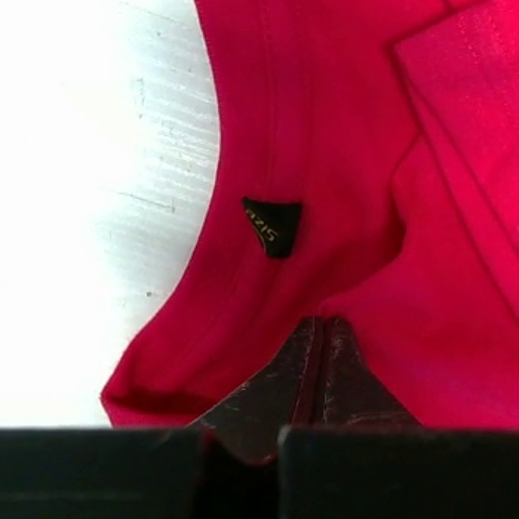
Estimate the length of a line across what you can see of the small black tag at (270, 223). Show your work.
True size ≈ 1.4 cm
Edge pixels: (267, 255), (272, 203)
Size in pixels = sqrt((272 - 267)^2 + (255 - 203)^2) = 52 px
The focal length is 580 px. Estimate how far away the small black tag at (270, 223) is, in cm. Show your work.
Depth = focal length * true size / size in pixels = 580 * 1.4 / 52 = 15.6 cm
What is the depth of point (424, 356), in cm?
17.9
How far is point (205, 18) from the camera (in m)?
0.140
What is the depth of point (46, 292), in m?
0.175
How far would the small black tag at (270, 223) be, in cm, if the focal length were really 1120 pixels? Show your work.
Depth = focal length * true size / size in pixels = 1120 * 1.4 / 52 = 30.2 cm
